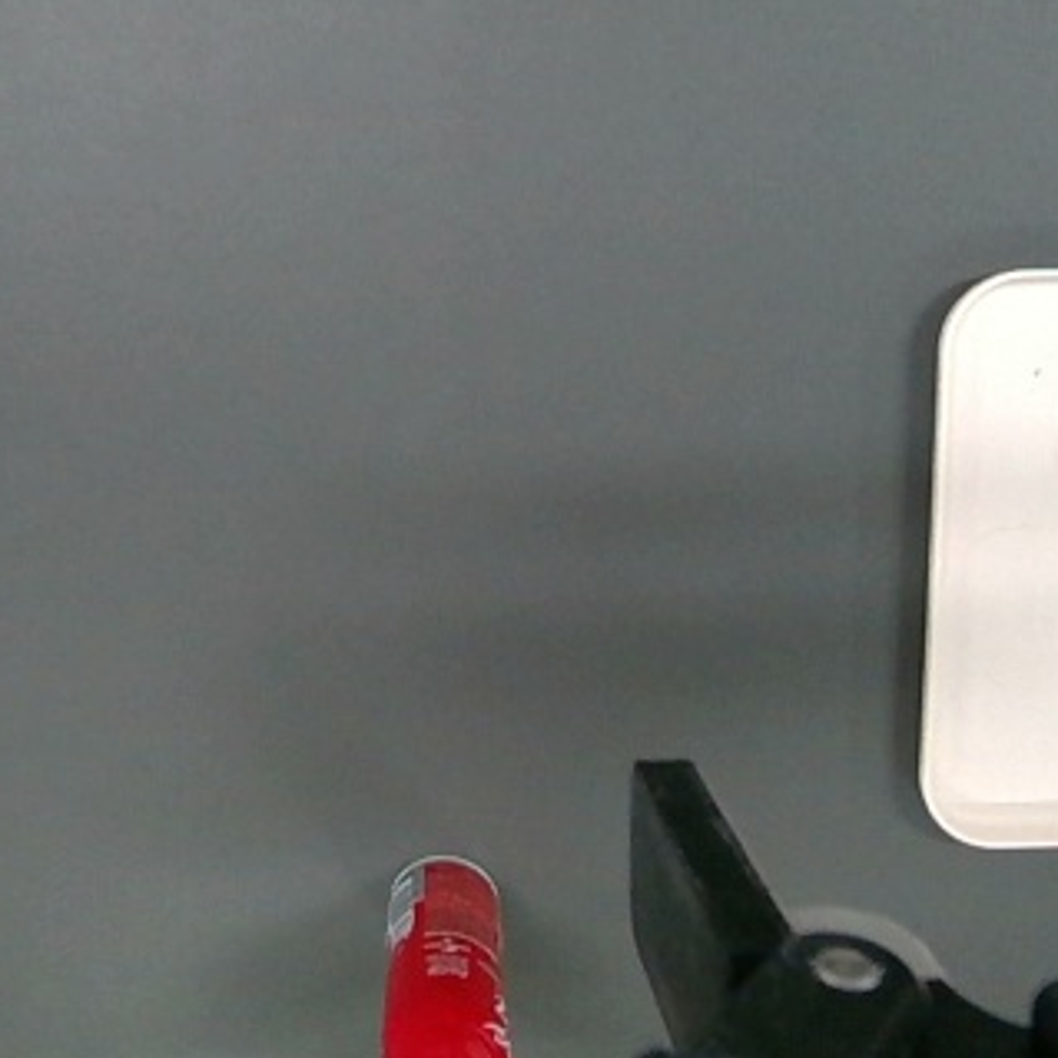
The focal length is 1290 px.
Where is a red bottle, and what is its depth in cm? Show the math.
Pixel: (446, 993)
Opposite edges: (386, 994), (505, 994)
Apparent span = 505 − 386 = 119 px
True span ≈ 4.9 cm
Distance from the camera = focal length × true span / apparent span = 1290 × 4.9 / 119 = 53.1 cm
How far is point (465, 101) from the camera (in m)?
0.556
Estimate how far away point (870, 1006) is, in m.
0.097
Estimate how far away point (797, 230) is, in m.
0.561
